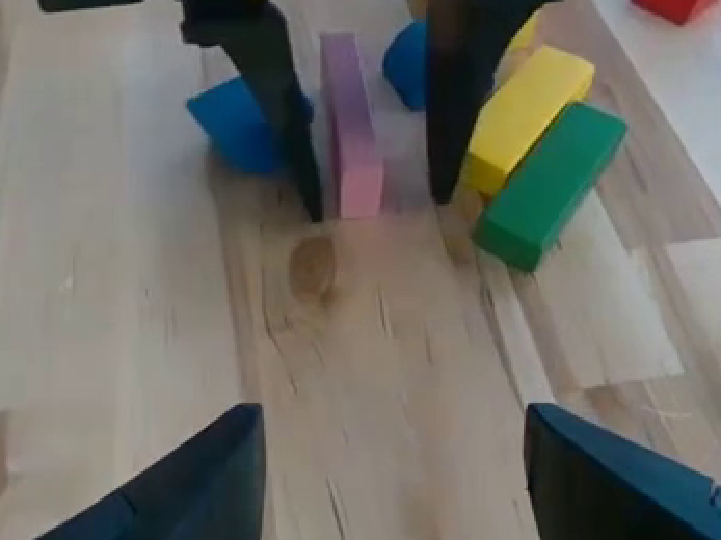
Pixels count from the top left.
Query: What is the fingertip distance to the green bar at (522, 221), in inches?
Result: 5.4 in.
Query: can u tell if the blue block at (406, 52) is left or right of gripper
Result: Right.
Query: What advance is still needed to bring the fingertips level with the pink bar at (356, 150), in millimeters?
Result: 142 mm.
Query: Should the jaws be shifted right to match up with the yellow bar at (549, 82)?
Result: Yes.
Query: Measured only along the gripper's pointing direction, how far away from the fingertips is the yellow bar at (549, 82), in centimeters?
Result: 18.4 cm.
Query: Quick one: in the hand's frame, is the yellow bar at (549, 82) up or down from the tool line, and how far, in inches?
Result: 1.9 in up.
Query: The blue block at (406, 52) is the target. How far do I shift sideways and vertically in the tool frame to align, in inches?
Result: 0.7 in to the right, then 2.3 in up.
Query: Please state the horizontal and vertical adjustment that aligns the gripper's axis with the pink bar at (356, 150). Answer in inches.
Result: 0.2 in to the left, then 1.1 in up.
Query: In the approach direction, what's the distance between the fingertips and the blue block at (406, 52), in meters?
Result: 0.198 m.
